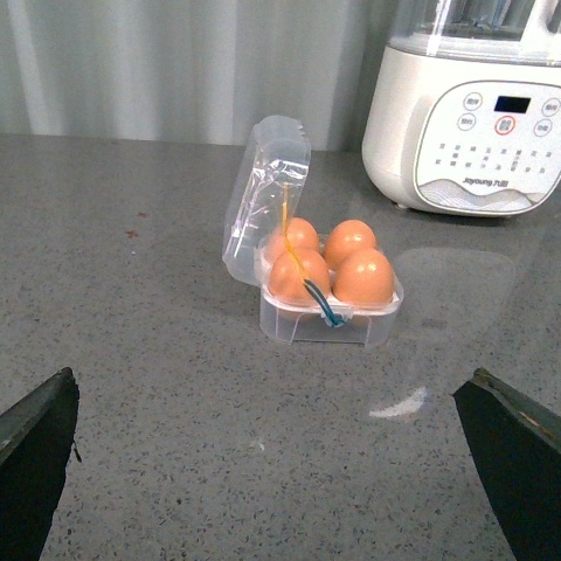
required lateral move for the smooth orange-brown egg @ [285, 279]: right
jaw tips to the smooth orange-brown egg @ [285, 279] forward along the tool axis: 7.9 inches
